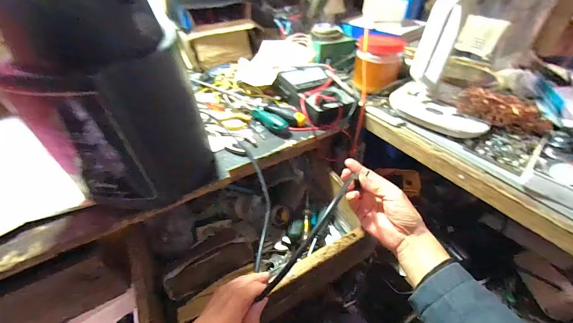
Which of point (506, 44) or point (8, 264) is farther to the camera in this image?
point (506, 44)

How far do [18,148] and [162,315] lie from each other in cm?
51.0

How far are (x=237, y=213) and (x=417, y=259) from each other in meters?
0.35

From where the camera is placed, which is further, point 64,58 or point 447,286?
point 447,286

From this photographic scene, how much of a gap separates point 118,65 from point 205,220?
1.085 feet

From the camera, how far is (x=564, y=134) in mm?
397

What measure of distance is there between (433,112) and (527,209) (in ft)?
0.65

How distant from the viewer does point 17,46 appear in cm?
24.7

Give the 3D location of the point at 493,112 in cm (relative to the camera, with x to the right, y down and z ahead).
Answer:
(33.3, -7.9, 41.0)

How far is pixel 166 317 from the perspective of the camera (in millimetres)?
392

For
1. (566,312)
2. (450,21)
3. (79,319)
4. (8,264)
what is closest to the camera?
(8,264)

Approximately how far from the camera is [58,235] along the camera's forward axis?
345mm

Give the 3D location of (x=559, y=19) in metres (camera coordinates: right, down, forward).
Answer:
(1.187, -0.618, 1.107)

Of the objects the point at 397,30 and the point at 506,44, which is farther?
the point at 397,30

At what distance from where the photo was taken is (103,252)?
1.411ft

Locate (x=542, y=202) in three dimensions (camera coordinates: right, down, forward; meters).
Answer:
(0.337, 0.054, 0.336)

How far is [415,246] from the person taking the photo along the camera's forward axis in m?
0.36

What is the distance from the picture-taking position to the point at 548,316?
0.50 metres

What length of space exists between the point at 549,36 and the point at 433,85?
4.066 ft

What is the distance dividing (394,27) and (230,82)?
476 mm

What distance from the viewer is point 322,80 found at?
1.785 feet

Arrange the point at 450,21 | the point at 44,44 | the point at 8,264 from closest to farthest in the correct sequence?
the point at 44,44, the point at 8,264, the point at 450,21

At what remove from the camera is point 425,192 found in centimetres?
79.1
